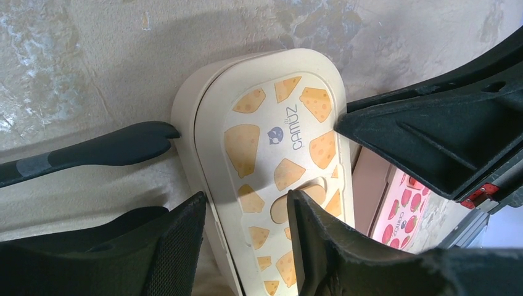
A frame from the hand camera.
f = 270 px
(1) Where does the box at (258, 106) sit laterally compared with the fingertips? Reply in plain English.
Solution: About 4 millimetres right.
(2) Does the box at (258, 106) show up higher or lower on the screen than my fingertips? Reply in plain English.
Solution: In the 2D image, the box at (258, 106) appears higher than the fingertips.
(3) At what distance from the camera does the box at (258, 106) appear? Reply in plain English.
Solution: It's 140 millimetres away.
